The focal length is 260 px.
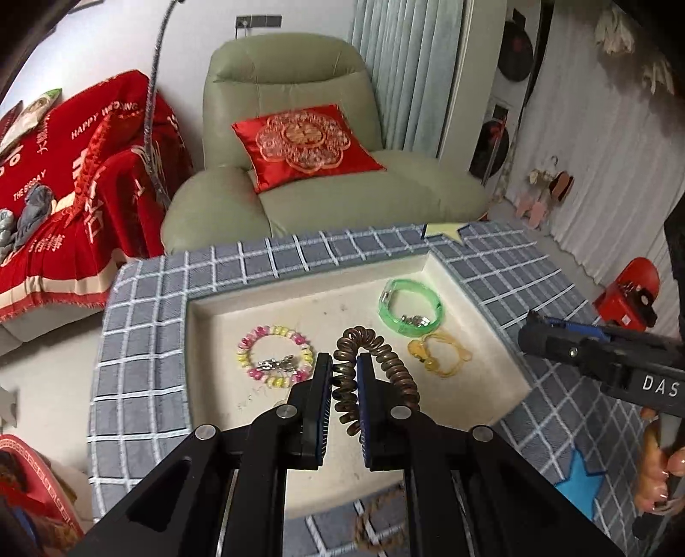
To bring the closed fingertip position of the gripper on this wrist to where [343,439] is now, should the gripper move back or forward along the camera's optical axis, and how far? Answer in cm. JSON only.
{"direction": "forward", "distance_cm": 5.8}

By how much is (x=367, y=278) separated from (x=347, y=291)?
2.9 cm

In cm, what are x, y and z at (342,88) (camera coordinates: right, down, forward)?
(-1.5, -88.6, 89.8)

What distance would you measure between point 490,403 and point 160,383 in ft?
1.058

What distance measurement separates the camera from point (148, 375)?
0.198 metres

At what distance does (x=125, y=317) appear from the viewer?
23.4 centimetres

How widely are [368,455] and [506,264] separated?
42.4cm

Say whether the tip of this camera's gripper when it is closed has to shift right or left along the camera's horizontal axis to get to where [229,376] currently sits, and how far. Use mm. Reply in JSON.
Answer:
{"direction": "left", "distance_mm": 104}

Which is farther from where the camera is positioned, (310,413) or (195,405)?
(195,405)

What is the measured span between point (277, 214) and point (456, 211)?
19.74 inches

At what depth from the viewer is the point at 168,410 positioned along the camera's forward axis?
182mm

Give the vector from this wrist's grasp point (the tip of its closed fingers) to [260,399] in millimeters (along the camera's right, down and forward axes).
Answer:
(-72, 56, 72)

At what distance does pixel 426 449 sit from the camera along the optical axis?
2.41 inches

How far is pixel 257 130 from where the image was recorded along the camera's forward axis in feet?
2.387

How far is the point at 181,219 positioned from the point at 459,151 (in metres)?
1.209

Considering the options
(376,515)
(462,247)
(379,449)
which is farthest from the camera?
(462,247)

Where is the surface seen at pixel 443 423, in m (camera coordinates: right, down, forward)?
(0.086, 0.116, 0.202)

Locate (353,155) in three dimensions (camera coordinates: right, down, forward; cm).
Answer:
(2.6, -44.3, 77.1)

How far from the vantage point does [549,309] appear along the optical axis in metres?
0.320

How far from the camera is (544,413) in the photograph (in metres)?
0.208

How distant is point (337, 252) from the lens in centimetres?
35.5

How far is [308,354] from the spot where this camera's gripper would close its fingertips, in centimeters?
11.1

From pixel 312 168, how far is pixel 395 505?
777 millimetres

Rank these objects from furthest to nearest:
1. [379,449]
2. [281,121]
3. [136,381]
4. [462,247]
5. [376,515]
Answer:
[281,121] > [462,247] > [136,381] > [376,515] > [379,449]

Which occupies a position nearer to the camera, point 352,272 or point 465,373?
point 465,373

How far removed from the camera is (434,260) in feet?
1.026

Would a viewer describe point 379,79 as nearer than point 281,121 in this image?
No
